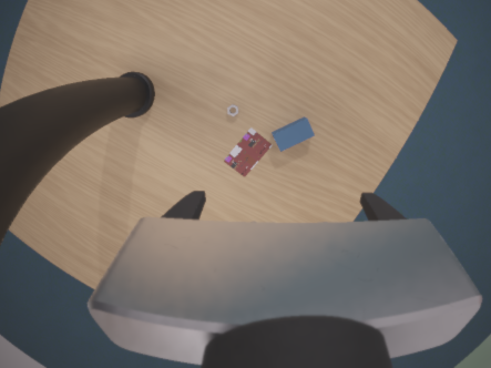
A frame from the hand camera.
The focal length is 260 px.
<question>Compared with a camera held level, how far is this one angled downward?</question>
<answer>Around 68°</answer>
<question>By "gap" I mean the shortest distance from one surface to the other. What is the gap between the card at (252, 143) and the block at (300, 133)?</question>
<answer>Around 0.01 meters</answer>
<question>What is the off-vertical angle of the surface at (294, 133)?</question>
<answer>Around 89°</answer>
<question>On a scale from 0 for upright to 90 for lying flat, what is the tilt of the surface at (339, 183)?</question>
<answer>Around 90°</answer>
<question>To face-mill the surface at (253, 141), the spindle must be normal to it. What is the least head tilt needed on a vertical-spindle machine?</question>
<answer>Around 0°</answer>
